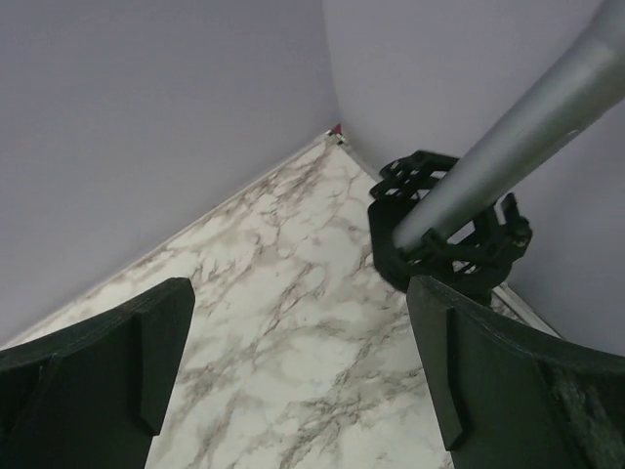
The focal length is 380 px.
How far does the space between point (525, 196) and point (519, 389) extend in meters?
0.41

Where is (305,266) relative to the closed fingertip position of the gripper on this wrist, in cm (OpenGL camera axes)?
(-0.9, -2.6, -43.9)

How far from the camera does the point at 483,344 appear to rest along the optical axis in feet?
0.28

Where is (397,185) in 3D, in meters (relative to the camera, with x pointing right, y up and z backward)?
(0.060, 0.037, -0.278)

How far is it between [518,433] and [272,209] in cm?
59.0

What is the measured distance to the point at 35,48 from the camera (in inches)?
14.59

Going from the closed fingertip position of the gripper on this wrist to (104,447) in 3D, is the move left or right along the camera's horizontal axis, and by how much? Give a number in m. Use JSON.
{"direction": "left", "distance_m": 0.042}

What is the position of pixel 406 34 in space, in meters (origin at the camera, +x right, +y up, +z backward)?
(0.103, 0.226, -0.426)

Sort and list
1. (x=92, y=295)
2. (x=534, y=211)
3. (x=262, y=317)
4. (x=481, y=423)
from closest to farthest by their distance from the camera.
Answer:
(x=481, y=423)
(x=534, y=211)
(x=262, y=317)
(x=92, y=295)

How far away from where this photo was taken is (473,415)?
0.09 meters

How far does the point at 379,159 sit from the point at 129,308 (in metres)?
0.61

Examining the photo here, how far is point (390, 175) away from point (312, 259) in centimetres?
33.1

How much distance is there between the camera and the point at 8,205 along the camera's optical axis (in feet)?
1.51

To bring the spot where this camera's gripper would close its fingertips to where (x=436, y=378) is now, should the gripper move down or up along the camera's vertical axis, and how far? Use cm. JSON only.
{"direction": "down", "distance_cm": 2.5}

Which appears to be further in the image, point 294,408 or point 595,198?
point 294,408

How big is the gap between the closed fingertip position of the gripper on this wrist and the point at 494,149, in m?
0.14

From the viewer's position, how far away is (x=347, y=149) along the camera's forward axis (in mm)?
688

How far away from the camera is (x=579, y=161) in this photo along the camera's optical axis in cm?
33.7

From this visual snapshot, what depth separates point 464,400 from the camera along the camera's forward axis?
0.10 m

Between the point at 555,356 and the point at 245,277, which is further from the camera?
the point at 245,277

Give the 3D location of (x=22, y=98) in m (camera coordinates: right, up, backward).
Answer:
(-0.303, 0.143, -0.393)

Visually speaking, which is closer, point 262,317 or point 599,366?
point 599,366

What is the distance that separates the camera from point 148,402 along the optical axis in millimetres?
109

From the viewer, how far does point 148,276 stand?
62.4 centimetres

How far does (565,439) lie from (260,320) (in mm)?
519

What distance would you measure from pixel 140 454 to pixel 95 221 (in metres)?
0.53

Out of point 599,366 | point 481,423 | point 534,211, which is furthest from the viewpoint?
point 534,211
